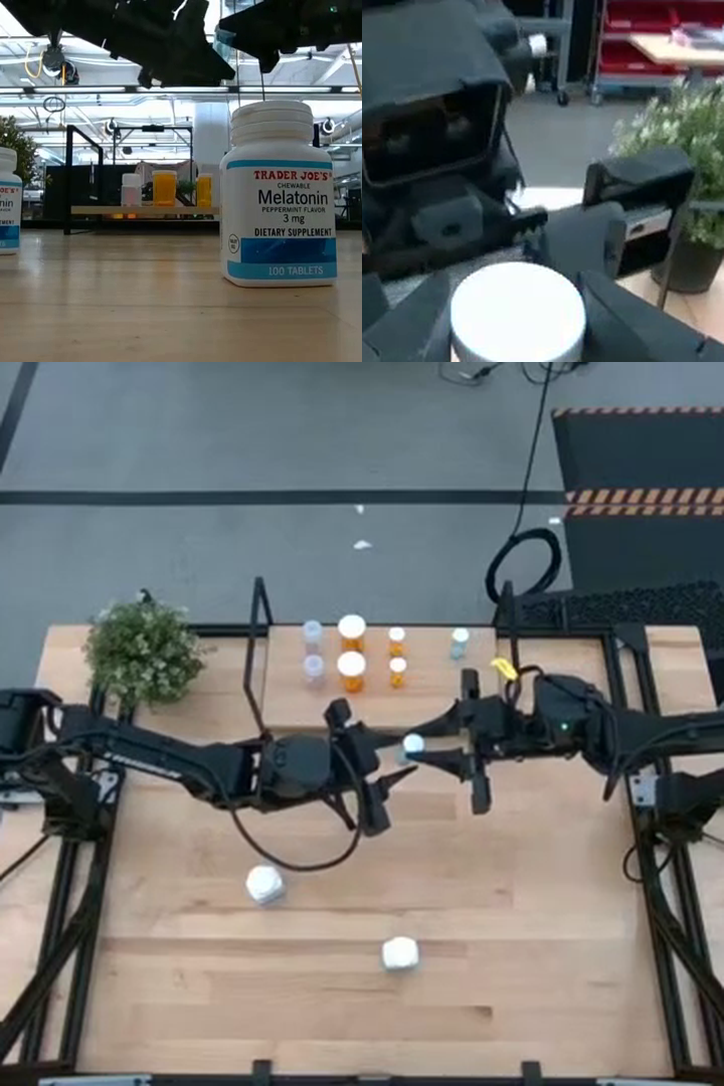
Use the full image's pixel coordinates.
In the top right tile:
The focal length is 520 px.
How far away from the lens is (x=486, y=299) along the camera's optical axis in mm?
100

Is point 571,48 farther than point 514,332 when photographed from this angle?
Yes

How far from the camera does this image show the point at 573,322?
0.318ft

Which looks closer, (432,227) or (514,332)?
(514,332)

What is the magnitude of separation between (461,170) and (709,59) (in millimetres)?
2386

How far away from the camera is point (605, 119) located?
3771mm

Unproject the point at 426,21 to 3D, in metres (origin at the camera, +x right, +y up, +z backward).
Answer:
(-0.035, 0.047, -0.151)

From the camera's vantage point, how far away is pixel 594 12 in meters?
3.85

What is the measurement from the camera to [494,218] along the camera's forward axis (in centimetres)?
17.3

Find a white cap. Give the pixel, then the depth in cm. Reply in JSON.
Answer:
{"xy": [518, 311], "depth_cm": 9.8}

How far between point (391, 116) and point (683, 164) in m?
0.10

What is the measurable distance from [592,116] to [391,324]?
12.510 feet

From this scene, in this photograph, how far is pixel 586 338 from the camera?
0.10 meters

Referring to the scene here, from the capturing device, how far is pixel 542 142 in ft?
10.74

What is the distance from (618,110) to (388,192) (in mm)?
3961

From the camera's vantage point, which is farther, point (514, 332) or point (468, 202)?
point (468, 202)

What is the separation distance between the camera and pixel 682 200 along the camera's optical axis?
0.19 meters

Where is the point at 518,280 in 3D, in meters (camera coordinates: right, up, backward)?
(-0.005, -0.020, -0.104)
